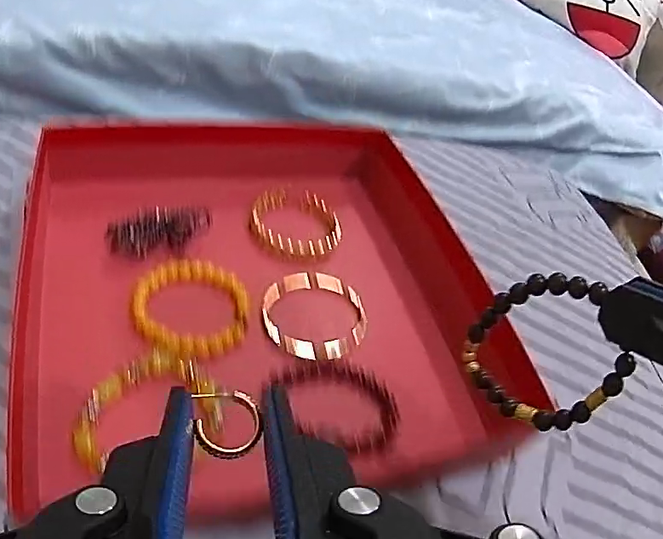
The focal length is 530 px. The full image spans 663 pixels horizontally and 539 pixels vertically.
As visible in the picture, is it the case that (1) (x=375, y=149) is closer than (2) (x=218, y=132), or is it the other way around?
(2) (x=218, y=132)

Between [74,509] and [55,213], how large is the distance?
271 mm

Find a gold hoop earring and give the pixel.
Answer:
(226, 425)

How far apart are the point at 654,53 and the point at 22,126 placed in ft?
4.797

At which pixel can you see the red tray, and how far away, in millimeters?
(431, 232), 324 millimeters

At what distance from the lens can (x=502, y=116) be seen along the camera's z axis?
58.3cm

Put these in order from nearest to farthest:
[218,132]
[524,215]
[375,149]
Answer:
[218,132] → [375,149] → [524,215]

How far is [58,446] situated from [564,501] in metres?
0.267

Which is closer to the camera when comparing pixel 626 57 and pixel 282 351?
pixel 282 351

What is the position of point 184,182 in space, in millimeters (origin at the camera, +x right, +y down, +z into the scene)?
(-99, -59, 342)

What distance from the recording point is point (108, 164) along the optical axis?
31.2cm

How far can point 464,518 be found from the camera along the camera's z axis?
0.236 m

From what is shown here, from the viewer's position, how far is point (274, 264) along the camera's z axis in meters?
0.315

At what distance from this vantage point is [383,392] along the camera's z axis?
267mm

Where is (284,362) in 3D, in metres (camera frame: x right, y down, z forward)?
(-0.024, 0.048, 0.269)

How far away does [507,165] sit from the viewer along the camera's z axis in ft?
1.620

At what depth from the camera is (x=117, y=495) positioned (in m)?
0.071

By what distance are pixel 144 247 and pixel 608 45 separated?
1.152 metres

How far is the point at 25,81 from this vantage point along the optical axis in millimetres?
397
